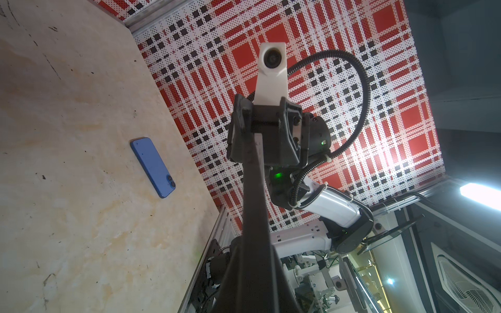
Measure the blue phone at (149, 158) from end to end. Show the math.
Physical size: about 14.8 cm
Opposite edges: (138, 138), (169, 193)
Size in the image = sqrt((169 - 138)^2 + (193 - 138)^2) = 63 px
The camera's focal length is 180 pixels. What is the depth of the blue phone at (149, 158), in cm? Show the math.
Distance from the camera = focal length * physical size / size in the image = 180 * 14.8 / 63 = 42.3 cm
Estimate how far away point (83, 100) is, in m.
0.33
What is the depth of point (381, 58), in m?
0.66
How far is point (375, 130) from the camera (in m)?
0.71
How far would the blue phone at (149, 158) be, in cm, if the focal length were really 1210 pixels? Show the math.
Distance from the camera = focal length * physical size / size in the image = 1210 * 14.8 / 63 = 284.3 cm
